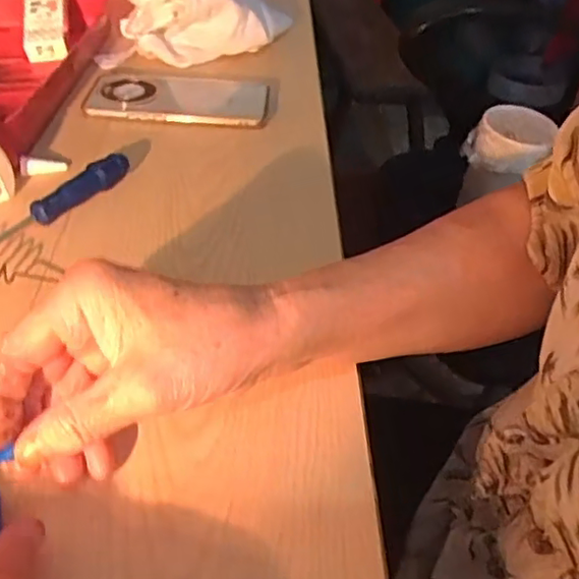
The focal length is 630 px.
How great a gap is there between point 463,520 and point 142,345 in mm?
217

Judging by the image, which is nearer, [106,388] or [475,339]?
[106,388]

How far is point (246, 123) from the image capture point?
0.558 metres

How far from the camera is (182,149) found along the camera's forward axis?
20.95 inches

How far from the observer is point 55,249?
0.415 m

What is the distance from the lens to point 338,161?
145.9 centimetres

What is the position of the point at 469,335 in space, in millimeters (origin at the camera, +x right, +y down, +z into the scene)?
(105, 27, 371)

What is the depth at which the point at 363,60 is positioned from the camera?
1318 millimetres

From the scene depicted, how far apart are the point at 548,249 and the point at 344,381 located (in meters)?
0.134

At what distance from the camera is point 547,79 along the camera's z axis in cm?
183.1

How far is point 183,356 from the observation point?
25.7 cm

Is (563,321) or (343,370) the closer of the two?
(563,321)

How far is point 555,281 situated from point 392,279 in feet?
0.342

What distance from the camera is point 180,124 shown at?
0.560 meters

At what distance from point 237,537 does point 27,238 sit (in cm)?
25.8

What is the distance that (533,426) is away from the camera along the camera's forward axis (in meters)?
0.260

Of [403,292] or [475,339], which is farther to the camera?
[475,339]

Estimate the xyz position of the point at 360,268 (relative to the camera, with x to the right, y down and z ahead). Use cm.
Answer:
(3.6, -1.1, 32.1)

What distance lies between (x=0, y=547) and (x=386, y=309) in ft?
0.665

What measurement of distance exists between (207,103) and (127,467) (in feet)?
1.307

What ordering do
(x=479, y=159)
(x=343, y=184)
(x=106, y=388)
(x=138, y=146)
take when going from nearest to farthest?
(x=106, y=388)
(x=138, y=146)
(x=479, y=159)
(x=343, y=184)

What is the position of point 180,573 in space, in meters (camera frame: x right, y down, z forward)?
(-0.046, 0.120, 0.258)

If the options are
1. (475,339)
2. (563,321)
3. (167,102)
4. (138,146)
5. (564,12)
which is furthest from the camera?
(564,12)
